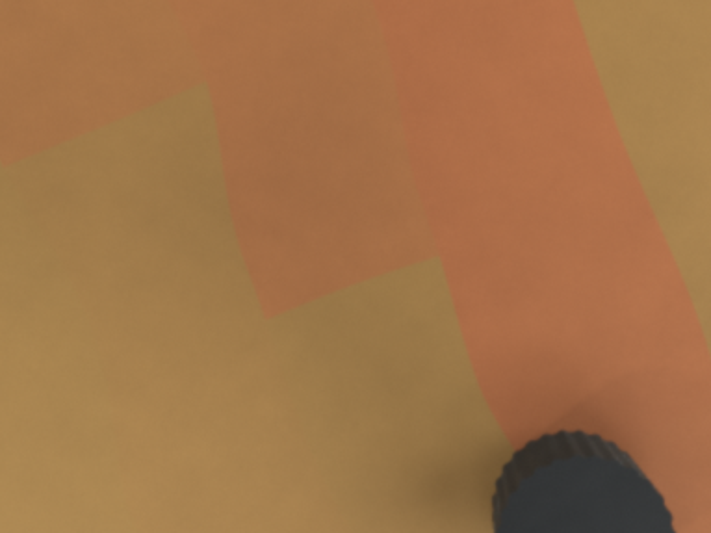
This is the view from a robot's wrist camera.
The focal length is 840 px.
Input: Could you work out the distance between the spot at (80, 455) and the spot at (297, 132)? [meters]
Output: 0.071 m.
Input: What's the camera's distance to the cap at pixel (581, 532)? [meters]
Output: 0.128 m.
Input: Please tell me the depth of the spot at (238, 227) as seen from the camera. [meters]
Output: 0.152 m.
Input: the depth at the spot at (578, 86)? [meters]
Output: 0.144 m.
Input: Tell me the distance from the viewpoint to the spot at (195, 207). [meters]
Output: 0.153 m.
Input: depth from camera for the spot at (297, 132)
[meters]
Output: 0.150 m.
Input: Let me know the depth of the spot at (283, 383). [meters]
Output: 0.152 m.
